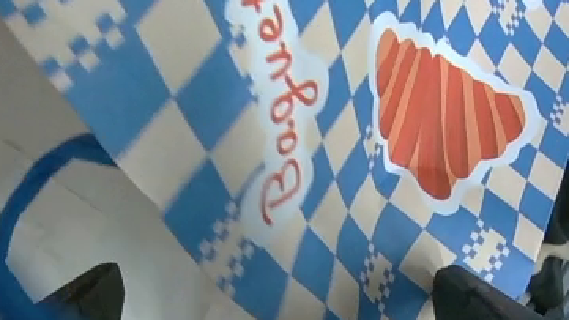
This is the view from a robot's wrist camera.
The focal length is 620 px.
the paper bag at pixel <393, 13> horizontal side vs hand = right
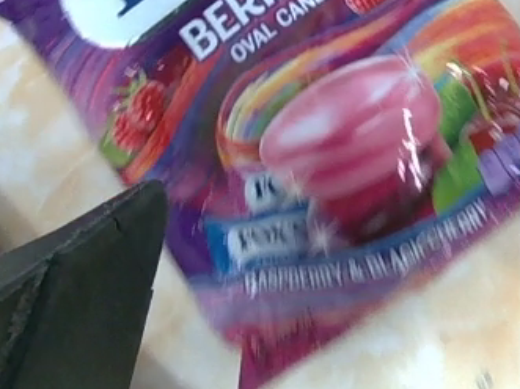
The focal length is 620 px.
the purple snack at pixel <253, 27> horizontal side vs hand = left
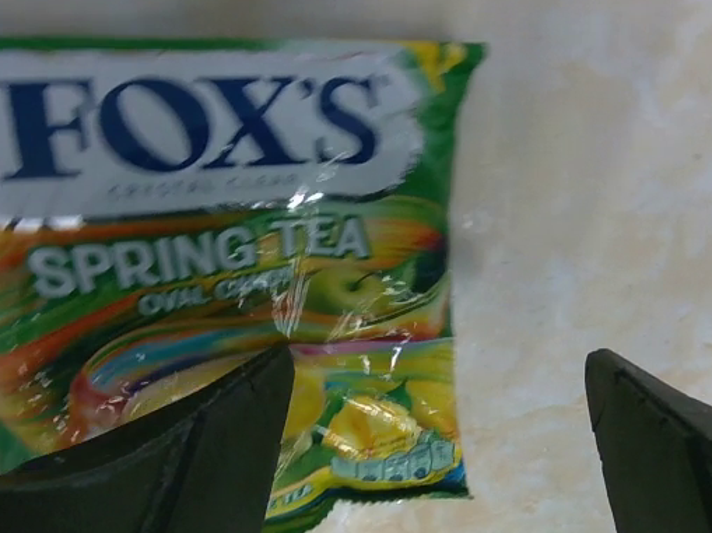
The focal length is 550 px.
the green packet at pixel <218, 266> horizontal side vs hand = left
